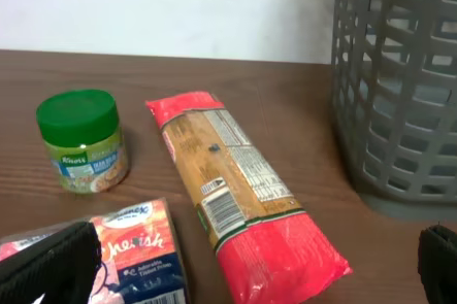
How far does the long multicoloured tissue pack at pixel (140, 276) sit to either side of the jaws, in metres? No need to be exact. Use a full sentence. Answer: The lateral shift required before the jaws line up with the long multicoloured tissue pack at pixel (140, 276) is 0.07 m left.
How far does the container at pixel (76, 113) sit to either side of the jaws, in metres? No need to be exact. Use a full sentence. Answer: The lateral shift required before the jaws line up with the container at pixel (76, 113) is 0.16 m left.
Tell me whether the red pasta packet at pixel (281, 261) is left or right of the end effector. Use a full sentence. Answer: The side of the gripper that the red pasta packet at pixel (281, 261) is on is the right.
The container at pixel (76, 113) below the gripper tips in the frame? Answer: No.
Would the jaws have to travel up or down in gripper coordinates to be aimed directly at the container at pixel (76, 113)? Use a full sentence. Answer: To aim directly at the container at pixel (76, 113), the end effector must shift, in its own frame, down.
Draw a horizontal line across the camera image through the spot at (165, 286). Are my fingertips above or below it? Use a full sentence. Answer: In the camera image, the fingertips are above the spot at (165, 286).
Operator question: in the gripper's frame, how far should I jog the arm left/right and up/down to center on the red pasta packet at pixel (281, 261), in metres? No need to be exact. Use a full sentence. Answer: To center the red pasta packet at pixel (281, 261) on the tool axis, the gripper moves 0.02 m right and 0.12 m down.
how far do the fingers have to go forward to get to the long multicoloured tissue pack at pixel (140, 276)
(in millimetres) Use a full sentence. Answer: Measured along the approach axis, the fingertips are short of the long multicoloured tissue pack at pixel (140, 276) by 69 mm.
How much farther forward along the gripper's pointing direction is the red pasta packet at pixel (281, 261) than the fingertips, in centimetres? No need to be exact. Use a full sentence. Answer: Along where the gripper points, the separation between its tips and the red pasta packet at pixel (281, 261) is 10 cm.
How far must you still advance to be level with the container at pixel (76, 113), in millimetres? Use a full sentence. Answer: The fingertips would come level with the container at pixel (76, 113) after a forward move of 194 mm.
